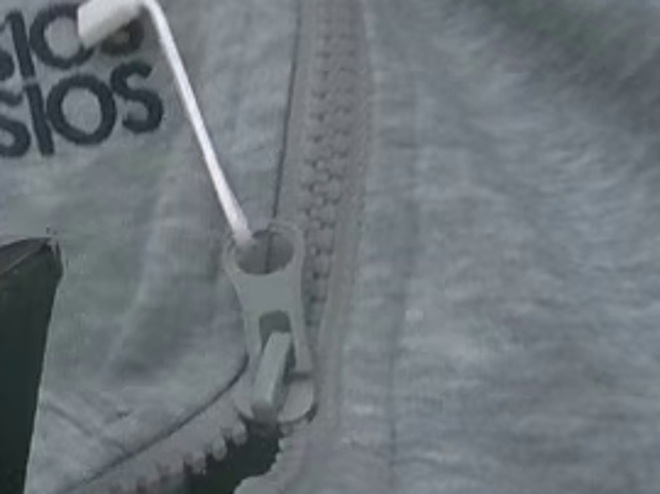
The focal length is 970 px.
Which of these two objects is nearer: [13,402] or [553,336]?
[13,402]

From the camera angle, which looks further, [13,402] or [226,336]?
[226,336]

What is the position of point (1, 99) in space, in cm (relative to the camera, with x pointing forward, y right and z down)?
(15.2, -5.3, -2.4)

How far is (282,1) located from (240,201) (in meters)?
0.038

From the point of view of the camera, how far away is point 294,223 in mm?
143

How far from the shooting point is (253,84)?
15.3cm

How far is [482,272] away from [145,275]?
5.0 cm

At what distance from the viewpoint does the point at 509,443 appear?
0.435 ft

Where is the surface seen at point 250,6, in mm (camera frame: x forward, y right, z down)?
(159, -13, -40)

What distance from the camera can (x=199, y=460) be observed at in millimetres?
129

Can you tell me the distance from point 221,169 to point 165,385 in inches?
1.34

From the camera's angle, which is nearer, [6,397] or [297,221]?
[6,397]

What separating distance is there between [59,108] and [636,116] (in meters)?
0.090

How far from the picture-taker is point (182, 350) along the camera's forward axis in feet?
0.454

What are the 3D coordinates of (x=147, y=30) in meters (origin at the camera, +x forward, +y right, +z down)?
(0.156, -0.030, -0.036)

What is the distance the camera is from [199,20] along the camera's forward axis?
0.158 metres

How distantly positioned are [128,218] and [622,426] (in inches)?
3.04

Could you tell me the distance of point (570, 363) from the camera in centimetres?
13.7

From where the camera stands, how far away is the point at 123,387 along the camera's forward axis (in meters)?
0.135

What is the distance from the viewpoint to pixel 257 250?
0.141m

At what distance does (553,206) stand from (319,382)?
0.155 ft
